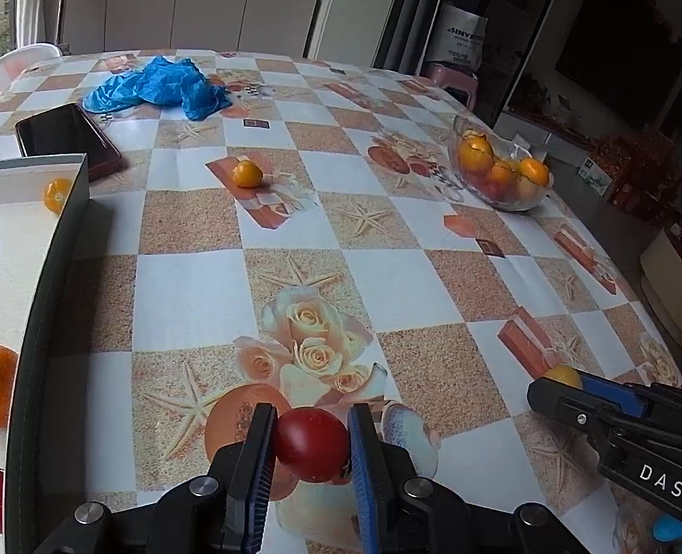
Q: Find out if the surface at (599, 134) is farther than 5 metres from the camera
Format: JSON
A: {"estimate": false}
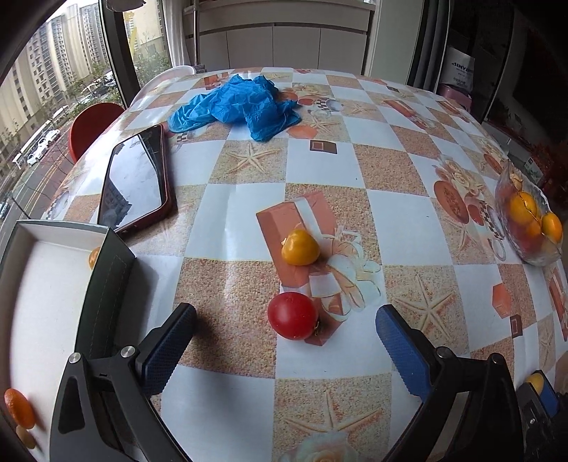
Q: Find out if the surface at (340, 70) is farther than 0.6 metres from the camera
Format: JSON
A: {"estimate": true}
